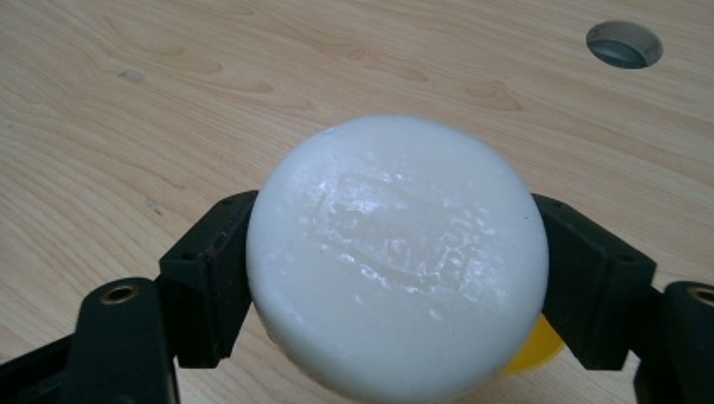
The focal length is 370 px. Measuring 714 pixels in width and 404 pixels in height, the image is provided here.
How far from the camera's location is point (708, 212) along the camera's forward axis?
203 mm

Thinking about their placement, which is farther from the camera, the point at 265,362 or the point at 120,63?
the point at 120,63

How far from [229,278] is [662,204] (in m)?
0.240

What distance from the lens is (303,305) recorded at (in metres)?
0.069

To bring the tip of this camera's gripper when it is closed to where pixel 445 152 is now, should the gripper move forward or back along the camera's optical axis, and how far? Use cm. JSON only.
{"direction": "back", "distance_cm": 3.2}

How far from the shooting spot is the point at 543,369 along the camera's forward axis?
17.4 cm

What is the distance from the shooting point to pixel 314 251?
0.238 feet

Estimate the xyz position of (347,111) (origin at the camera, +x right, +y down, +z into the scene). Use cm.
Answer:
(-0.6, -6.2, 25.3)

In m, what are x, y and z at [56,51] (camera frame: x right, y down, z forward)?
(-0.253, -0.127, 0.307)

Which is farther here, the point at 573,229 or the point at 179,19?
the point at 179,19

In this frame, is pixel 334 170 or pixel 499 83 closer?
pixel 334 170

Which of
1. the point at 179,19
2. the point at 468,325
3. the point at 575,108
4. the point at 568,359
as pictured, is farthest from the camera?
the point at 179,19

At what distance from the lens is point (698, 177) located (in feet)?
0.698

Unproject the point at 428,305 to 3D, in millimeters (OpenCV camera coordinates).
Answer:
(13, 19, 68)

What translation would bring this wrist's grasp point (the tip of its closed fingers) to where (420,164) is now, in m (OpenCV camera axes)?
(0.005, -0.015, -0.034)

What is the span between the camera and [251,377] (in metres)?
0.181

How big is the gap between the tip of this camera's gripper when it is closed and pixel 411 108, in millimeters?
158

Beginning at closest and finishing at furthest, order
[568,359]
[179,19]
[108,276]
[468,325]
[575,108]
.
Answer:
[468,325]
[568,359]
[108,276]
[575,108]
[179,19]

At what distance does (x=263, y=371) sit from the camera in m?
0.182

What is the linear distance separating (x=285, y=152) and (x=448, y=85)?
12.3 cm

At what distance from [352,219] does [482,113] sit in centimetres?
20.1

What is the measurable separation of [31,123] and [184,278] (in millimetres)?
305

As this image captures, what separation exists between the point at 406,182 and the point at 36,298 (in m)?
0.245

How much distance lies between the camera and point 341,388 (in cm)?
6.6

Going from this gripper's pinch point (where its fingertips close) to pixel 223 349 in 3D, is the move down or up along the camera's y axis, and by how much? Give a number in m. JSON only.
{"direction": "down", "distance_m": 0.023}

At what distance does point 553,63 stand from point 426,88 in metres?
0.093

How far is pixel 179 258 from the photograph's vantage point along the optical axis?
67mm
